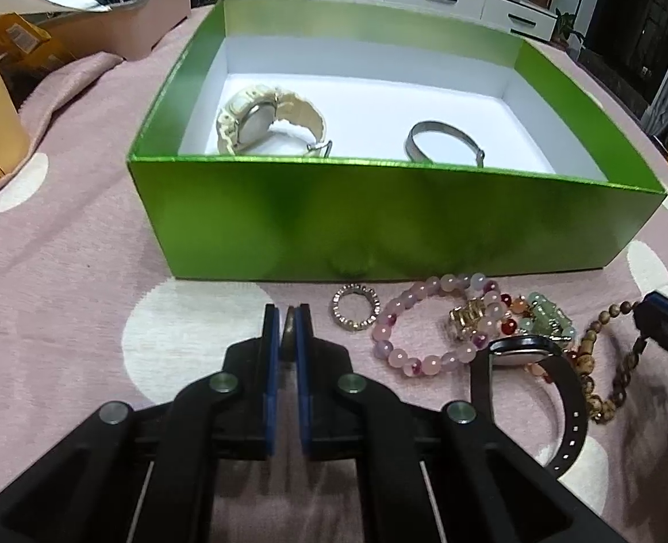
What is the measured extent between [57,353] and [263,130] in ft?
0.560

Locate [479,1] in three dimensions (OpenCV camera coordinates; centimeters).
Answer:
(87.7, -141.7, 140.1)

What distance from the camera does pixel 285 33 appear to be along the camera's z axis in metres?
0.230

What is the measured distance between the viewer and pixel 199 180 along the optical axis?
0.103 meters

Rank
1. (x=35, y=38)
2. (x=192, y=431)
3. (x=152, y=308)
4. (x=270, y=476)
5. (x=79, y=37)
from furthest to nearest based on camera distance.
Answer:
(x=79, y=37) > (x=35, y=38) > (x=152, y=308) > (x=270, y=476) > (x=192, y=431)

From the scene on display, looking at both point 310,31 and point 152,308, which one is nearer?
point 152,308

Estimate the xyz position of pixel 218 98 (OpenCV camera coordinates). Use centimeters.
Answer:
(-8.3, -12.6, 22.7)

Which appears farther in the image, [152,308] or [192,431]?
[152,308]

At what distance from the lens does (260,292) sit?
6.22 inches

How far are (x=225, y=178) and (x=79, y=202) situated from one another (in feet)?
0.435

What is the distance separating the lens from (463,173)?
111 mm

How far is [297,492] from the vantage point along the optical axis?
115mm

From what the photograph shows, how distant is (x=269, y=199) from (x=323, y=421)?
0.073m

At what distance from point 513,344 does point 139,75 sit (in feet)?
1.134

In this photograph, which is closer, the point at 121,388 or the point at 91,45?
the point at 121,388

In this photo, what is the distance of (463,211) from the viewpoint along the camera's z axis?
0.128 metres

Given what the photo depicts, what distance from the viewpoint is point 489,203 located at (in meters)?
0.126

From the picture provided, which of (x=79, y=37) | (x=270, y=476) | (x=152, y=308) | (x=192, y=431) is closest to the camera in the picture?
(x=192, y=431)

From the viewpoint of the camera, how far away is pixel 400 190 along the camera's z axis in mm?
115

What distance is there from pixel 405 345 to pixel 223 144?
0.136m

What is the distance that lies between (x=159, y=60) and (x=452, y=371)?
350mm

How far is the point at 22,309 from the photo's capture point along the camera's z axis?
126 mm

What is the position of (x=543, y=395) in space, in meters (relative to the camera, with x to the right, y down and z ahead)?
(0.106, 0.064, 0.147)
